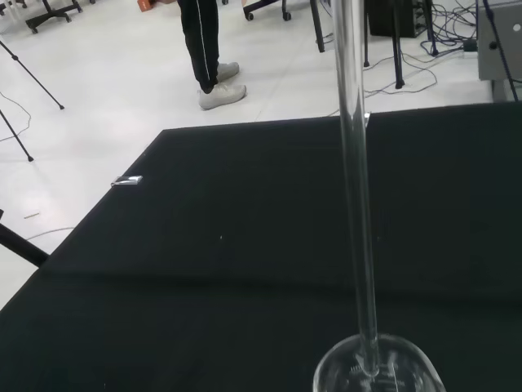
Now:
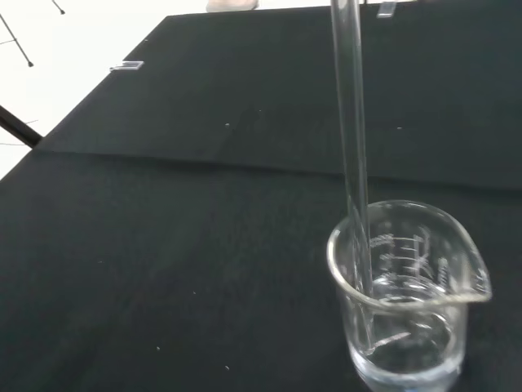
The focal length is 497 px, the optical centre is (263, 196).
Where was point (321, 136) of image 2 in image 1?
[309, 250]
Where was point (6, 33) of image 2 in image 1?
[6, 130]
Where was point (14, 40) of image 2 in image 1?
[14, 136]
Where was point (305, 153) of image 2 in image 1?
[295, 268]
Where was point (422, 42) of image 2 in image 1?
[397, 154]
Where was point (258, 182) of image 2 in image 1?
[252, 299]
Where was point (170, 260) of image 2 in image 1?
[171, 385]
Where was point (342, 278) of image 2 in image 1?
out of view
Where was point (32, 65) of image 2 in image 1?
[32, 160]
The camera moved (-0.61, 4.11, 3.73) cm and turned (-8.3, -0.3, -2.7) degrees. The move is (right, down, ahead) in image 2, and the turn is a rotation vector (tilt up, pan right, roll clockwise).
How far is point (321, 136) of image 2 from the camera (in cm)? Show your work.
In image 1: (309, 250)
Lens distortion: small
Without the rotation = (309, 250) rotated by (8.3, 0.3, 2.7) degrees = (310, 180)
Parallax in y = 180 - 136 = 44 px
Pixels from centre = 180 - 196 = -16 px
Depth = (focal length * move down - pixels from centre * move ahead) / parallax = (497 * 4.11 - (-16) * 3.73) / 44 = (2042.67 - (-59.68)) / 44 = 2102.35 / 44 = 47.8 cm
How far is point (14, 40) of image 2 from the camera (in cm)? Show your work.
In image 1: (14, 136)
Lens distortion: small
Without the rotation = (14, 136) rotated by (8.3, 0.3, 2.7) degrees = (15, 49)
Parallax in y = 49 - 40 = 9 px, too small to triangulate
Depth by eye ~ 304.8 cm
